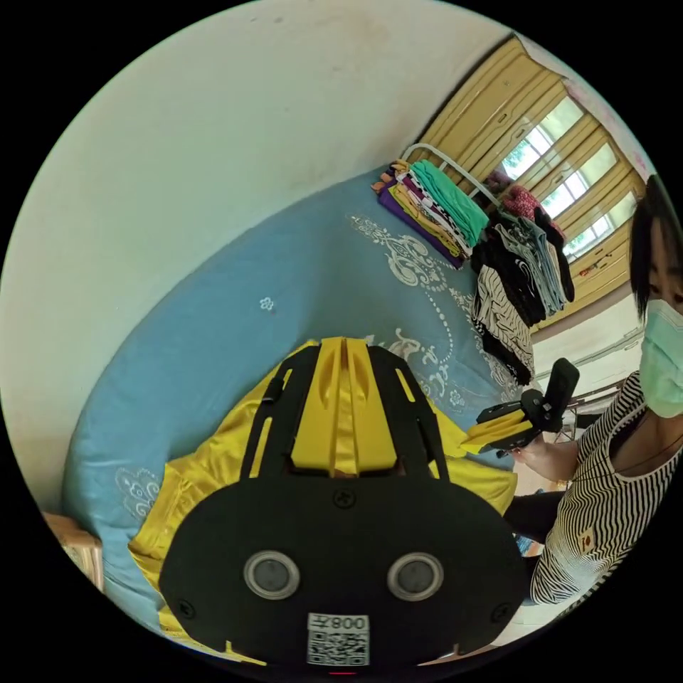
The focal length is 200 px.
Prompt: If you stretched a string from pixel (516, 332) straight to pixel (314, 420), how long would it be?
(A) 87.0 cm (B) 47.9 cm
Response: (A) 87.0 cm

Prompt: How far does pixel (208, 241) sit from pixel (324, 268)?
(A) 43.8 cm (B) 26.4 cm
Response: (B) 26.4 cm

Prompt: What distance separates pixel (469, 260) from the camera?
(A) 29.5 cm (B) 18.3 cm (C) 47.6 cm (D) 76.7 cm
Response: (D) 76.7 cm

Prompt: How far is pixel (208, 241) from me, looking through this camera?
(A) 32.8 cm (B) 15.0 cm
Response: (A) 32.8 cm

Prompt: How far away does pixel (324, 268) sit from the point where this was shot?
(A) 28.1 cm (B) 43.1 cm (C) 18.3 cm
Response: (B) 43.1 cm

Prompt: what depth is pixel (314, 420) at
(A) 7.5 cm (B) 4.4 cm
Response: (A) 7.5 cm

